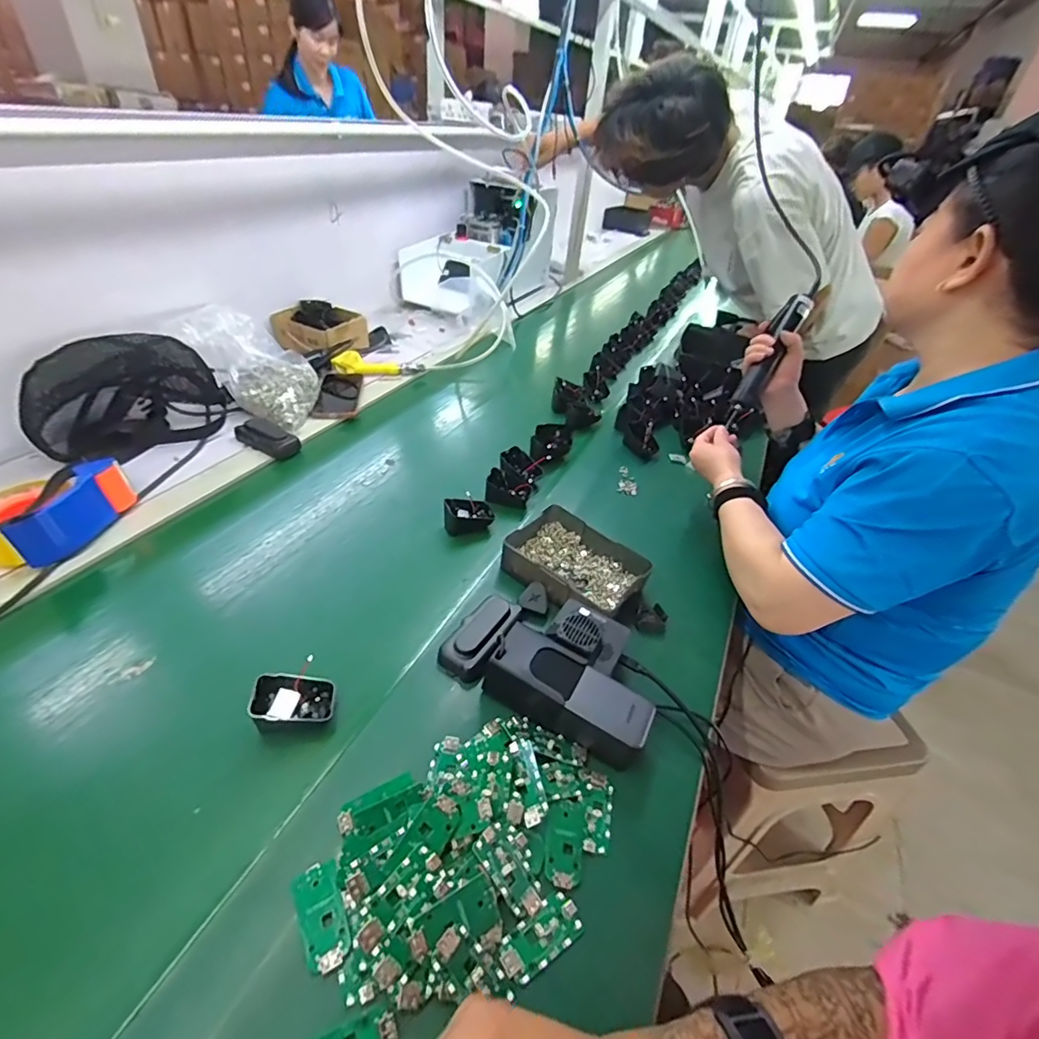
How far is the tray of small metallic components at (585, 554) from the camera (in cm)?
64.1
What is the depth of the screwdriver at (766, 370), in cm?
79.2
